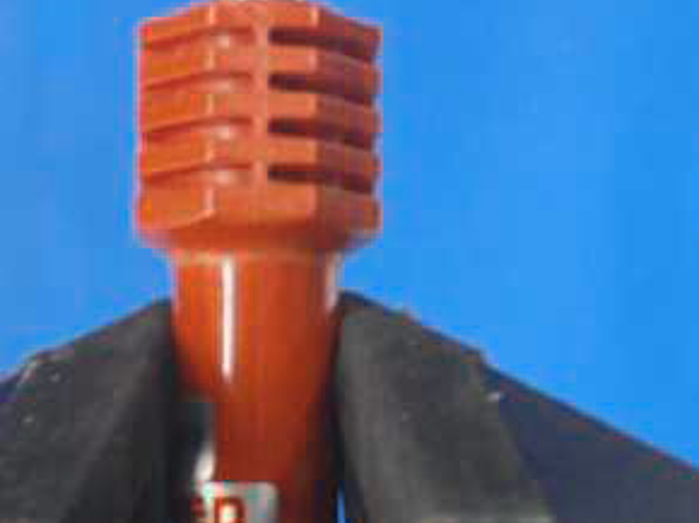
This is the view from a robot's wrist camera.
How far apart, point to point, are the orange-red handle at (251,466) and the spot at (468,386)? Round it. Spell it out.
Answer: Four centimetres
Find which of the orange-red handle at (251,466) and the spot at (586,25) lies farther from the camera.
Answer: The spot at (586,25)
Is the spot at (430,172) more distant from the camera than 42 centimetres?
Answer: No
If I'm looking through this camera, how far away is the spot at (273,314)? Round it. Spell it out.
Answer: Fifteen centimetres
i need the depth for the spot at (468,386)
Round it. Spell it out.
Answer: Twelve centimetres
